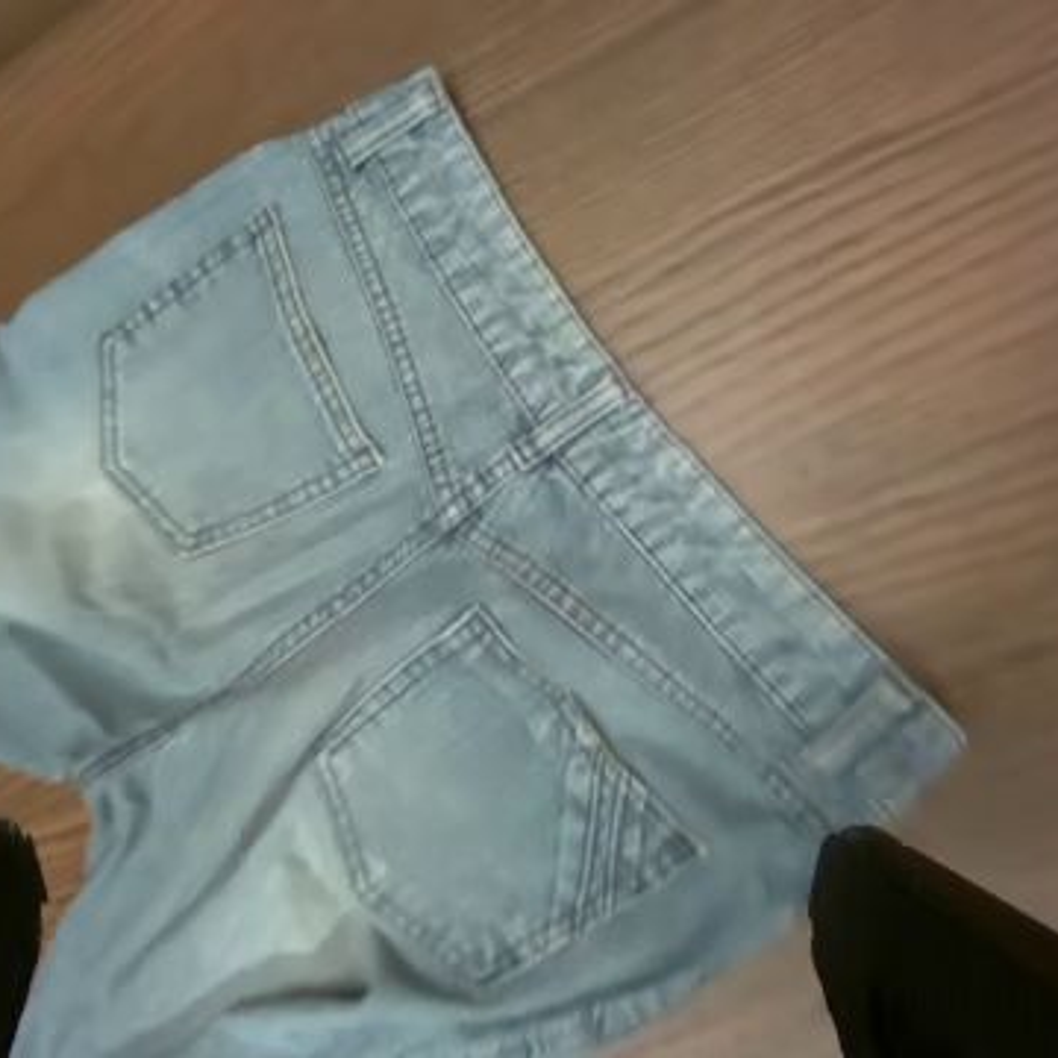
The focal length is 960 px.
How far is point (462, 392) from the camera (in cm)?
40.6
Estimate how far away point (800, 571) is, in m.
0.357
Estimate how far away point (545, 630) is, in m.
0.390
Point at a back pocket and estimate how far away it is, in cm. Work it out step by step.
Pixel: (239, 442)
Edges: (167, 287), (267, 522)
Size in the image = √((267 − 167)² + (522 − 287)²) = 255 px
Real size ≈ 12.6 cm
Depth = focal length × real size ÷ size in the image = 960 × 12.6 ÷ 255 = 47.4 cm
